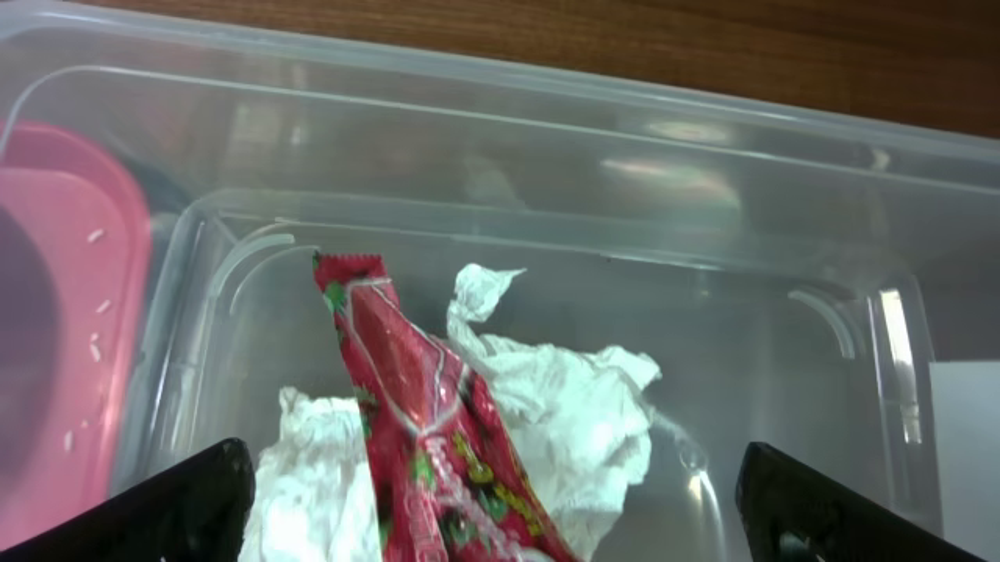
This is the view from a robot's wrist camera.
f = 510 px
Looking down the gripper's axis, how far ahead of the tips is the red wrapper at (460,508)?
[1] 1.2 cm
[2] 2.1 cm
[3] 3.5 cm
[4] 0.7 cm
3

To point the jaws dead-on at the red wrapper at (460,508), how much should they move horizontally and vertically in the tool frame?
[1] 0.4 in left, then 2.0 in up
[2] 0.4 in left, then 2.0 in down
2

